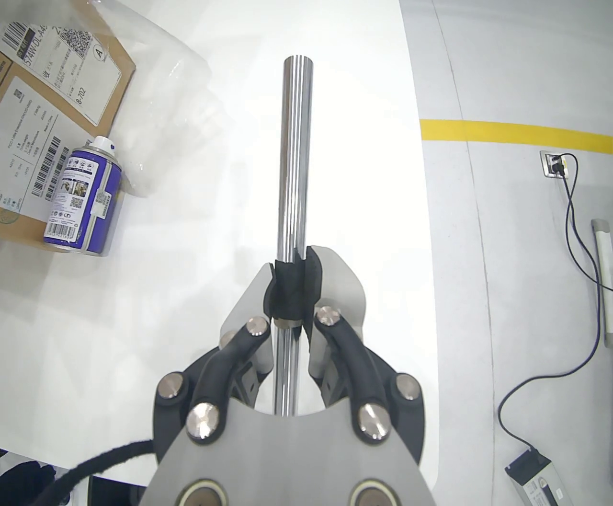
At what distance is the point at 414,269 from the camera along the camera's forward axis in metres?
0.211

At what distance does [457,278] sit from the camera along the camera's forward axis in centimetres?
77.1

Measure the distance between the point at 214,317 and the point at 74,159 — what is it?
199 millimetres

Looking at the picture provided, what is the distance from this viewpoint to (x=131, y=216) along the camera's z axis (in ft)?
0.771

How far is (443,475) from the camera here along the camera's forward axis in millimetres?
663

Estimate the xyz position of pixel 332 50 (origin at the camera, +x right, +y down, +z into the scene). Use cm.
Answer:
(3.8, -24.0, 25.2)

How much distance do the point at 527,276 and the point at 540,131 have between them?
0.645 meters

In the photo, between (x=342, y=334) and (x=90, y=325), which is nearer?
(x=342, y=334)

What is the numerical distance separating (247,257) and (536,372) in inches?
40.32

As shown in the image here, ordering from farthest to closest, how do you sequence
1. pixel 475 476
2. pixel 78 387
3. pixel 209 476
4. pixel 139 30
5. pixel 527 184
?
1. pixel 527 184
2. pixel 475 476
3. pixel 139 30
4. pixel 78 387
5. pixel 209 476

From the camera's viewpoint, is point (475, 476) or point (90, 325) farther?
point (475, 476)

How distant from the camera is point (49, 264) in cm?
23.2

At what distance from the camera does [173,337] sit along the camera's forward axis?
8.42 inches

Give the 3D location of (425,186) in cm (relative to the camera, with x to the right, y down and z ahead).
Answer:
(12.4, -6.8, 22.2)

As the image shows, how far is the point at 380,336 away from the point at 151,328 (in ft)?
0.697

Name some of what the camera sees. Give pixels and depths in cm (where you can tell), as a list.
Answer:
- blue spray can (84, 201): 20.1 cm
- shiny metal rod (293, 158): 10.7 cm
- box (53, 110)

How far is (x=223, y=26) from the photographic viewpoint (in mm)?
265

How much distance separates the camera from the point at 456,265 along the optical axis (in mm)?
779
